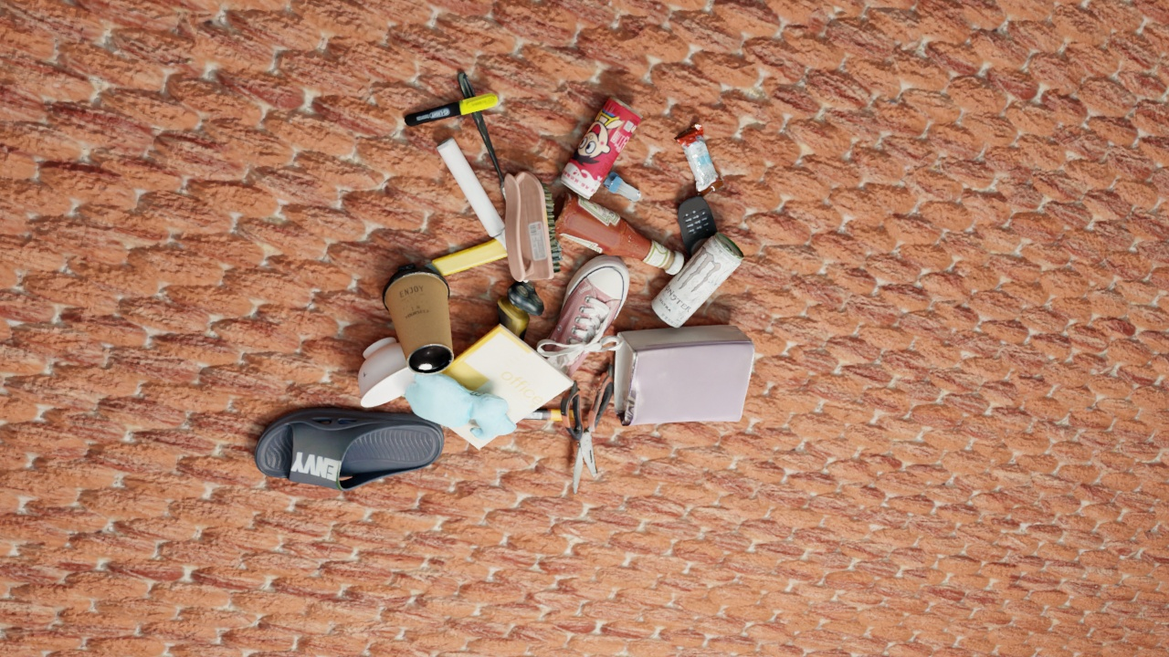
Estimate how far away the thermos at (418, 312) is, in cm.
112.4
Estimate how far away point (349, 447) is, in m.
1.16
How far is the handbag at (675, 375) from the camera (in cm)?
128.0
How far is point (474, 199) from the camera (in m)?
1.12
